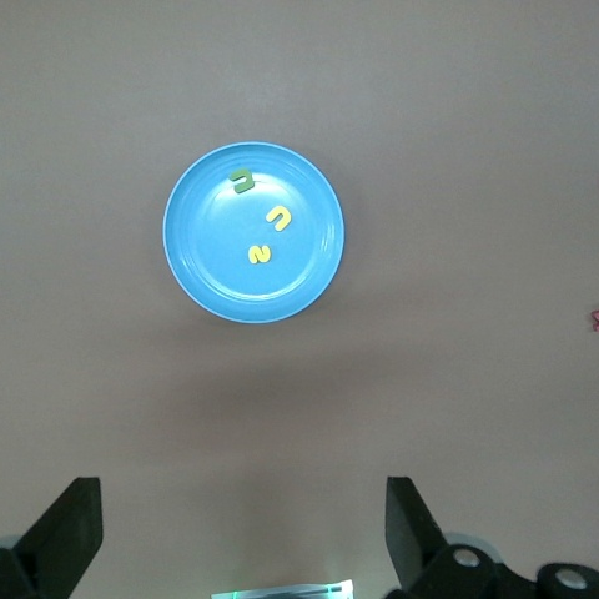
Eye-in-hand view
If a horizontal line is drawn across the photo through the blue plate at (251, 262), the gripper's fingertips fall below it.
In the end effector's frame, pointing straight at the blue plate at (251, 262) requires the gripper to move up.
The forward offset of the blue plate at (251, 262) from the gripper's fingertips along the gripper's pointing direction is 0.394 m.
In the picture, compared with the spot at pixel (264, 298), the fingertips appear lower.
